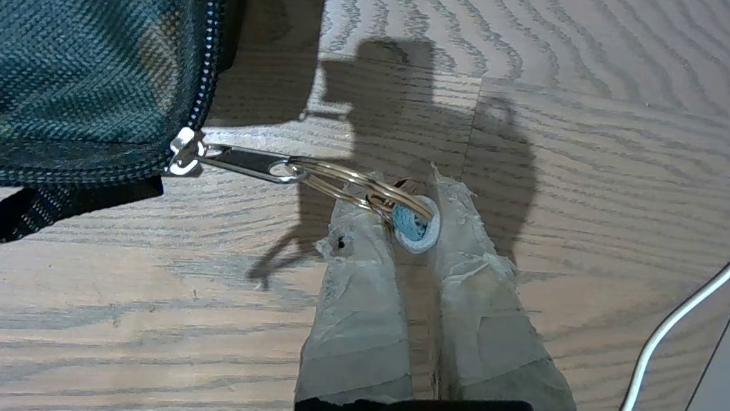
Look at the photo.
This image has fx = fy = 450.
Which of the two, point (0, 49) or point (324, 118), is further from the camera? point (324, 118)
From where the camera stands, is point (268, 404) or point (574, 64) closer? point (574, 64)
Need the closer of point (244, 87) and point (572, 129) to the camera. point (244, 87)
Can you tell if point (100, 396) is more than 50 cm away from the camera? No
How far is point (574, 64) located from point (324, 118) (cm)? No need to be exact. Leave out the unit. 16
